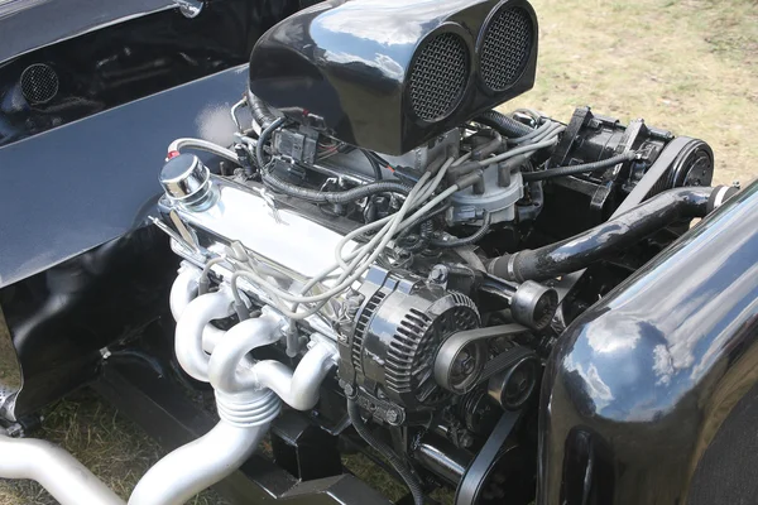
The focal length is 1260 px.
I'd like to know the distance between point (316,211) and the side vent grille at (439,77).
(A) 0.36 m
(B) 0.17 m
(A)

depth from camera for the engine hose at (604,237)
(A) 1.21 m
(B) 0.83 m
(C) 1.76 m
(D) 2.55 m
(C)

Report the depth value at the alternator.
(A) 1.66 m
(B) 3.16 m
(A)

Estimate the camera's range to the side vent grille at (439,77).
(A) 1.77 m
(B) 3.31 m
(A)

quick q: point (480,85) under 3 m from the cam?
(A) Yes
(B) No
(A)

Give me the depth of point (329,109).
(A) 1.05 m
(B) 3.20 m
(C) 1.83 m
(C)

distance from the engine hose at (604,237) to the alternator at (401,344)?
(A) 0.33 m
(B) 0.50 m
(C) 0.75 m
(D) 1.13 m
(A)

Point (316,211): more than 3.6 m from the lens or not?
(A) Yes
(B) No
(B)

